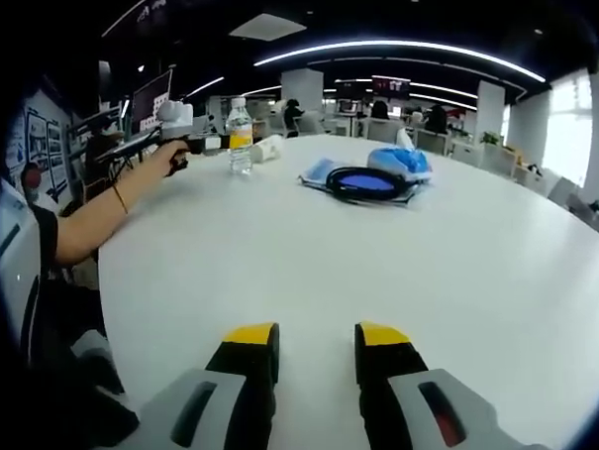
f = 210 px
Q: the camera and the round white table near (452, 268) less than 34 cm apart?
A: yes
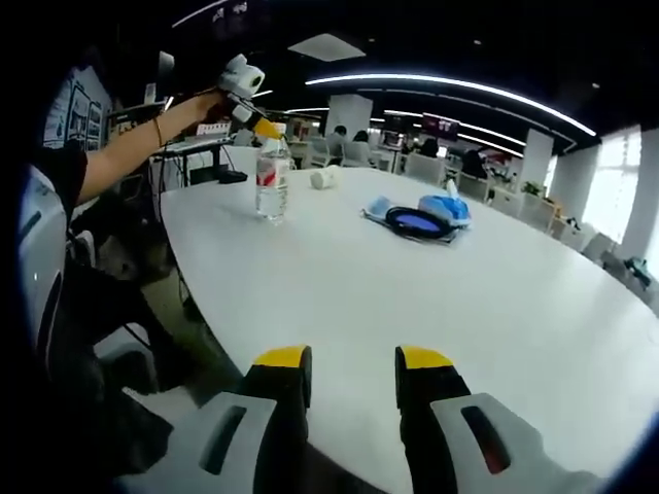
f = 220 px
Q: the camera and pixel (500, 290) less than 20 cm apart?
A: no
